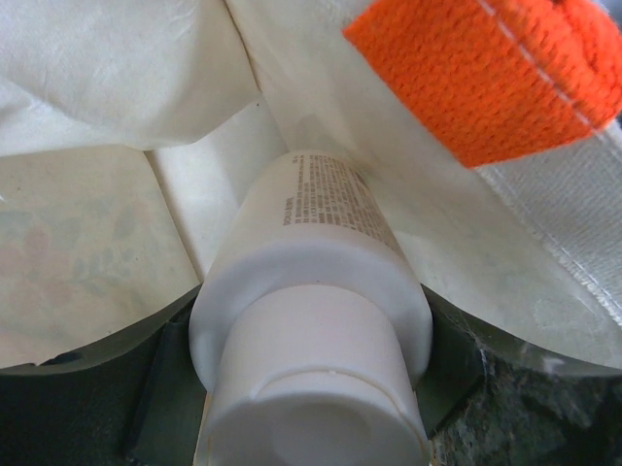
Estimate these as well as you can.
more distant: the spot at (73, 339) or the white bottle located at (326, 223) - the spot at (73, 339)
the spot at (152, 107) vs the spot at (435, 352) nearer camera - the spot at (435, 352)
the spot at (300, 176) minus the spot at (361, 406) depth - 3.0 inches
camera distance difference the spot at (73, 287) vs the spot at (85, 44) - 2.9 inches
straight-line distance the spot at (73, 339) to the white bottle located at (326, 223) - 5.9 inches
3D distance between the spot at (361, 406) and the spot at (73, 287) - 6.9 inches
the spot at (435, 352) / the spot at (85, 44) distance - 5.4 inches
